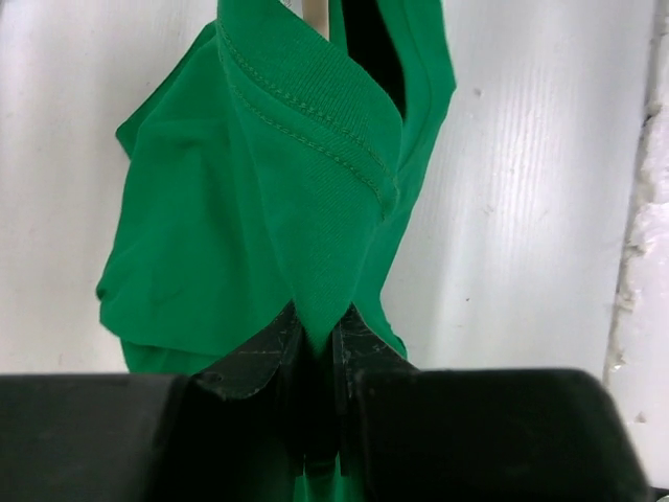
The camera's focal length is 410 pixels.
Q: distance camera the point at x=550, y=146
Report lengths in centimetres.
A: 29.1 centimetres
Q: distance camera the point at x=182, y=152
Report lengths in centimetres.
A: 27.5 centimetres
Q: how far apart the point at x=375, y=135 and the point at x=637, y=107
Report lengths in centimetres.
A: 27.2 centimetres
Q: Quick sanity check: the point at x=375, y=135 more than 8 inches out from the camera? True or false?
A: false
